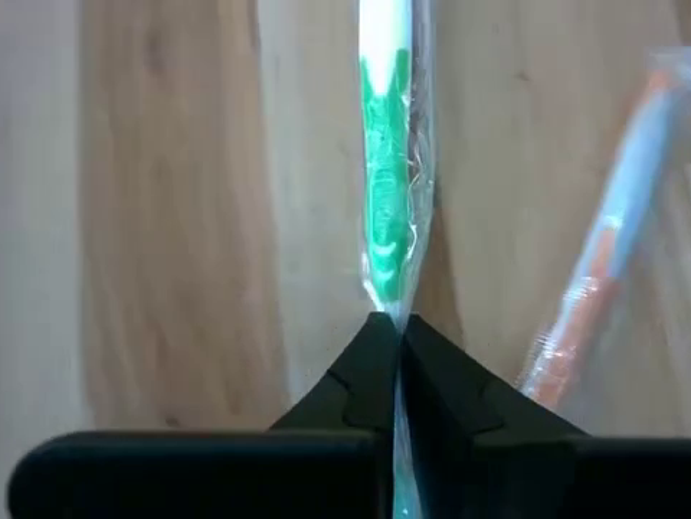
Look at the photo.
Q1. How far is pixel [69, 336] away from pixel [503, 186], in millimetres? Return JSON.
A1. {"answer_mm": 107}

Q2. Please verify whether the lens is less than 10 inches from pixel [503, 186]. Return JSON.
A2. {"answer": true}

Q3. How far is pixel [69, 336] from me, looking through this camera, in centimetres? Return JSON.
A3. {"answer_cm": 9.8}

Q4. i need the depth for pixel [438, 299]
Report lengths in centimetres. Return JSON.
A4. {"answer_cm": 11.1}

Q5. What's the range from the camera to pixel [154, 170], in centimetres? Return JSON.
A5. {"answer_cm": 10.7}

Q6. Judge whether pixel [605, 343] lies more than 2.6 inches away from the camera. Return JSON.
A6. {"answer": true}

